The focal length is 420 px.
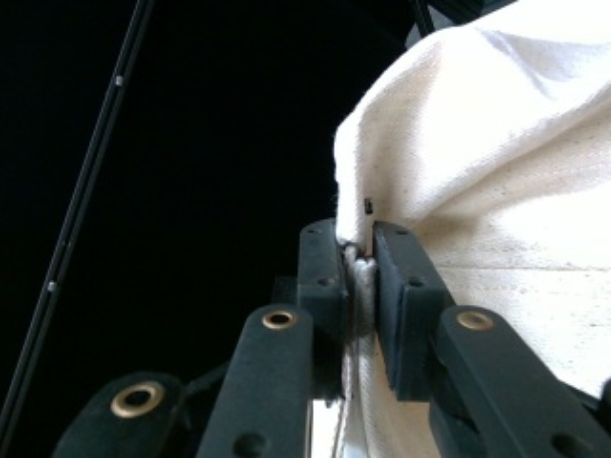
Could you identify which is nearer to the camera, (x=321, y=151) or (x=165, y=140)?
(x=165, y=140)

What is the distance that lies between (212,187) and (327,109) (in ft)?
1.425

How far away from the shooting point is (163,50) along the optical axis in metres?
1.050

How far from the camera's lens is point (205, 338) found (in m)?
1.180

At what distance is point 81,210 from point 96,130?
0.194 m

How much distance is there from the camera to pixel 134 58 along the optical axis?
101.8 cm

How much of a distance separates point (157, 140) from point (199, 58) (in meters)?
0.245

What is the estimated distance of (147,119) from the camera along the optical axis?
3.447 ft

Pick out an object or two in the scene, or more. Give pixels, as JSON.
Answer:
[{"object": "bag", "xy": [581, 208]}]

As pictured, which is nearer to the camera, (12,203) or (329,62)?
(12,203)

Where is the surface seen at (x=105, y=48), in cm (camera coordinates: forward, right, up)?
(99.2, -47.1, 42.8)

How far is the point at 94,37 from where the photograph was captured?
38.54 inches

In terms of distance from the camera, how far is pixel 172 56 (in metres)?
1.062

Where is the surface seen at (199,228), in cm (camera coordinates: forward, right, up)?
(113.9, -28.6, 0.2)

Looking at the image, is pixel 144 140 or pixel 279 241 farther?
pixel 279 241

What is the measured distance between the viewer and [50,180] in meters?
0.969

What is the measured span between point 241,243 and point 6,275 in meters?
0.554

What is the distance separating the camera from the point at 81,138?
0.988 m
